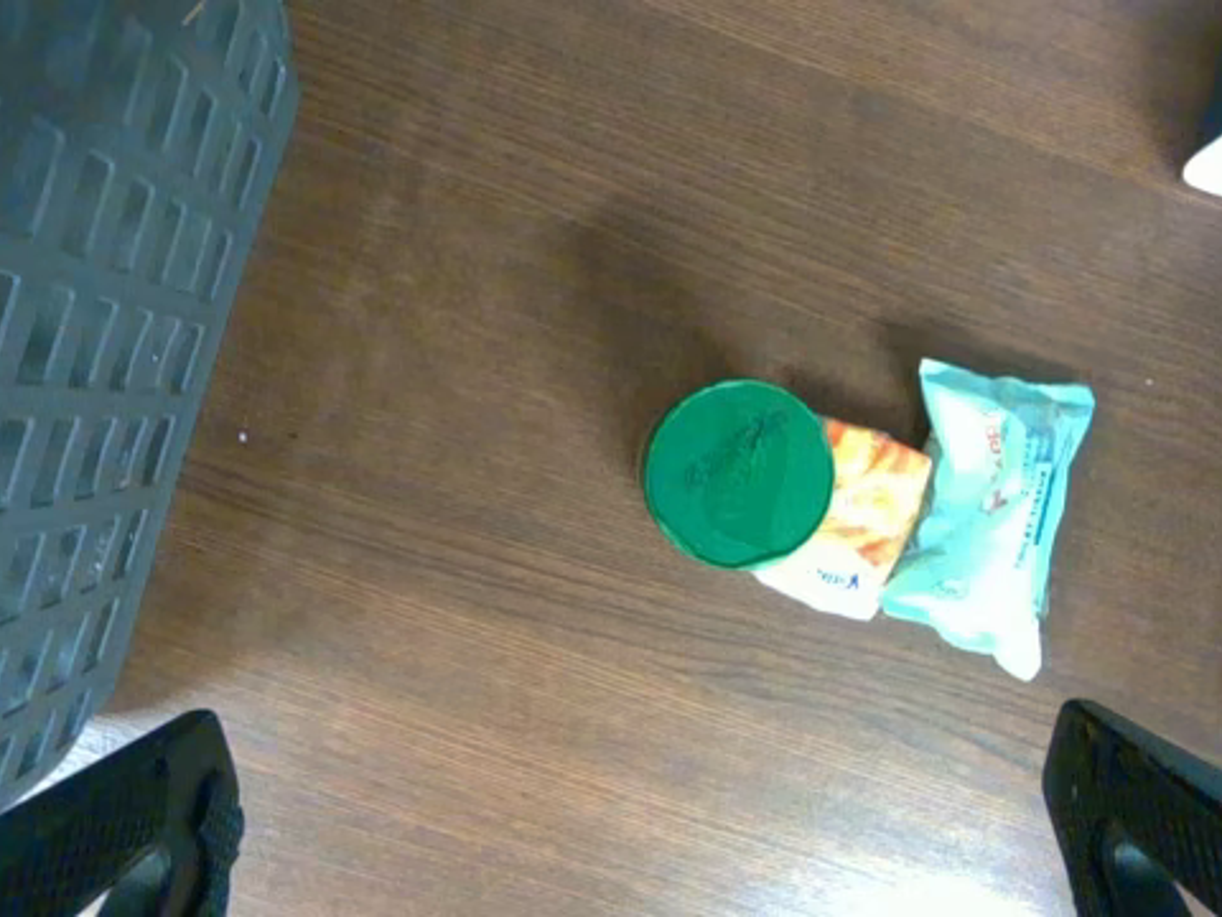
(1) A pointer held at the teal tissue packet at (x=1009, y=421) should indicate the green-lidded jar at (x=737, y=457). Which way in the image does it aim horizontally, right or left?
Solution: left
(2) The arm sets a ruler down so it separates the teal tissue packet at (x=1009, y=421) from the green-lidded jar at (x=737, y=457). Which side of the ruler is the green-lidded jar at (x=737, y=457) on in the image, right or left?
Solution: left
